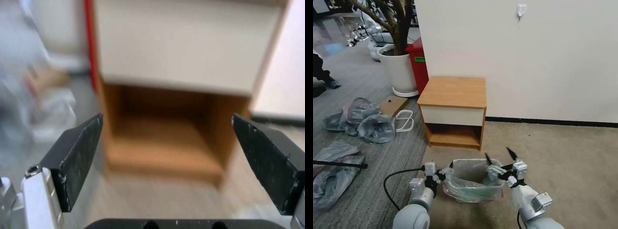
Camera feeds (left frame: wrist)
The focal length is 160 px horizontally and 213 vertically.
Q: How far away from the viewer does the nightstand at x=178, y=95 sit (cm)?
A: approximately 70.9cm
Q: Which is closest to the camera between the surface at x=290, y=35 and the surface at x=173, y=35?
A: the surface at x=173, y=35
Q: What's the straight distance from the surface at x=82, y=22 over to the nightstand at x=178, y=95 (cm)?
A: approximately 62.5cm
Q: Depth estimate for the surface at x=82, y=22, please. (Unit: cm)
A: approximately 86.9cm
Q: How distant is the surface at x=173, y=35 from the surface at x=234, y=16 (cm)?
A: approximately 11.7cm
